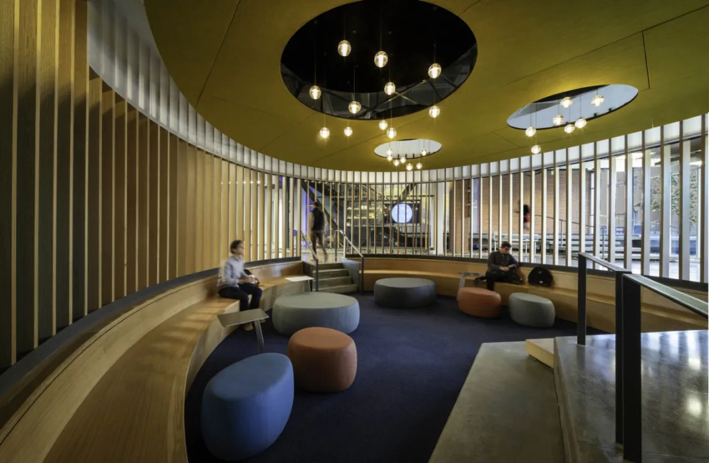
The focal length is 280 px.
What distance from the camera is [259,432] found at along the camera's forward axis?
6.46 ft

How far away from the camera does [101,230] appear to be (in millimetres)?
2369

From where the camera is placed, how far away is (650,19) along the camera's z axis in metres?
2.20

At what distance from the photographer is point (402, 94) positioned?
4086 millimetres

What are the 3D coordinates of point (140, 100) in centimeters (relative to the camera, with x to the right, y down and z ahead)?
(-237, -145, 311)

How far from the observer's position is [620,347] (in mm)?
1426

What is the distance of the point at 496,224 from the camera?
11.4 meters

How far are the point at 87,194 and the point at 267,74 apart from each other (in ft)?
6.42

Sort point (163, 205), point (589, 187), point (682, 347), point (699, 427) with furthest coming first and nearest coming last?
point (589, 187), point (163, 205), point (682, 347), point (699, 427)

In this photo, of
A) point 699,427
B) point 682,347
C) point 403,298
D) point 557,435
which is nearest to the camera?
point 699,427

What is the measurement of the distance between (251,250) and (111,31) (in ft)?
13.7

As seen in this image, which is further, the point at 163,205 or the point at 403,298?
the point at 403,298

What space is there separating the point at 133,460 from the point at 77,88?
2405 mm

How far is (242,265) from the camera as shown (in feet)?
15.7

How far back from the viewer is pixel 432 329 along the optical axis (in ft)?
15.3

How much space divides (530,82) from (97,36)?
4.25 meters

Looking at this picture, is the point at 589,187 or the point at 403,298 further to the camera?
the point at 589,187

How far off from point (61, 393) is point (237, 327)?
3.04 meters

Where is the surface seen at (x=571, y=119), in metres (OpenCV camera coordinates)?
(3.64, -1.88, 4.70)

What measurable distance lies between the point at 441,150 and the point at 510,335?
12.4 ft

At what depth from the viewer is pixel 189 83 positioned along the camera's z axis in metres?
3.09

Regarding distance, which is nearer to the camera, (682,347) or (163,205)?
(682,347)

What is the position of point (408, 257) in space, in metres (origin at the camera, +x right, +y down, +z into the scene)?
(1.61, 0.77, 8.31)
